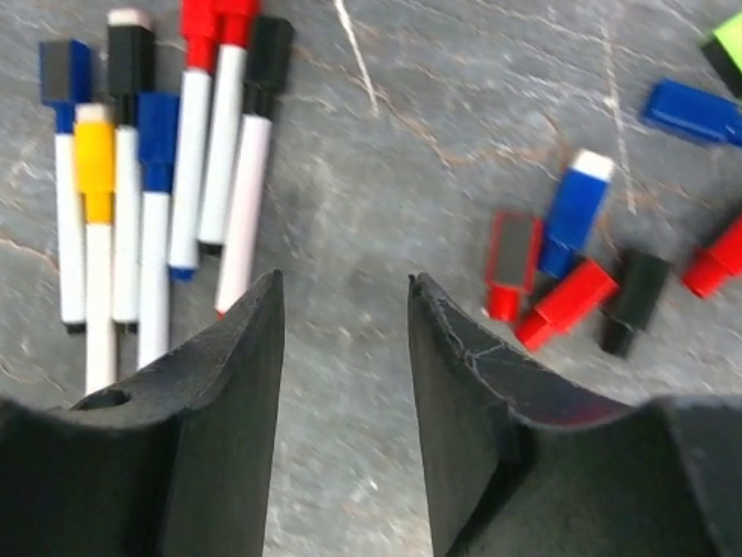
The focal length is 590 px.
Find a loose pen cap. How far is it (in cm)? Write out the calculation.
Pixel: (582, 292)
Opposite edges: (524, 344), (604, 271)
Apparent span = sqrt((604 - 524)**2 + (344 - 271)**2) = 108 px
Physical span ~ 3.3 cm
Depth = focal length * physical span / apparent span = 590 * 3.3 / 108 = 18.0 cm
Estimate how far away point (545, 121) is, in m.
0.193
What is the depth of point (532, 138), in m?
0.193
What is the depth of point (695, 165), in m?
0.186
